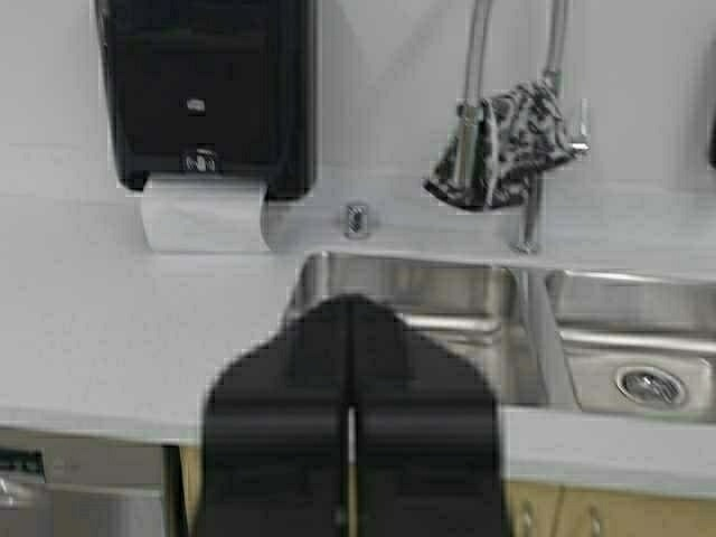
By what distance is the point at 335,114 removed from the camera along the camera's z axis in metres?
1.204

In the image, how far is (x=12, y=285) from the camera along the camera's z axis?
105.5cm

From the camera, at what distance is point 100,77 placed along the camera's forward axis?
1218 mm

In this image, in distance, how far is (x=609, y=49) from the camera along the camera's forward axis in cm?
111.0

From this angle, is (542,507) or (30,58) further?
(30,58)

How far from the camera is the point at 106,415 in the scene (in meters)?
0.812

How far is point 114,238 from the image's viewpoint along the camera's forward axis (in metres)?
1.196

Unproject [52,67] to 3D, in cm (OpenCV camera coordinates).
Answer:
(-50.7, -36.5, 122.0)

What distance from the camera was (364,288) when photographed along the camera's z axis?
120.0cm

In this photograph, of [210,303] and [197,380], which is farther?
[210,303]

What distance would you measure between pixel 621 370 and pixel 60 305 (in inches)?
32.86

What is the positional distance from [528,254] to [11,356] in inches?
30.18

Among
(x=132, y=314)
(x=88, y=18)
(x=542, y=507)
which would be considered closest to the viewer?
(x=542, y=507)

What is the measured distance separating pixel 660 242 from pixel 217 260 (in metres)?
0.723

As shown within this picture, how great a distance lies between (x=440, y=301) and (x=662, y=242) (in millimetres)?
385

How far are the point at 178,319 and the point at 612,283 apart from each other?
65.9cm

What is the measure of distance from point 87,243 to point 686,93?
0.956 metres

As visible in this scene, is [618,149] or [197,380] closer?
[197,380]

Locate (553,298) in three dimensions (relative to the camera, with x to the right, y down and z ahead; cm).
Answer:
(30.3, 1.3, 117.3)

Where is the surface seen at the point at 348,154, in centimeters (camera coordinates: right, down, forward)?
(-2.1, -22.4, 123.3)

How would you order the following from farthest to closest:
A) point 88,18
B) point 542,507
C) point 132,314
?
point 88,18
point 132,314
point 542,507

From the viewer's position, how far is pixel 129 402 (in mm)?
832

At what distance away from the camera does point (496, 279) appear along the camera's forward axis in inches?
46.24
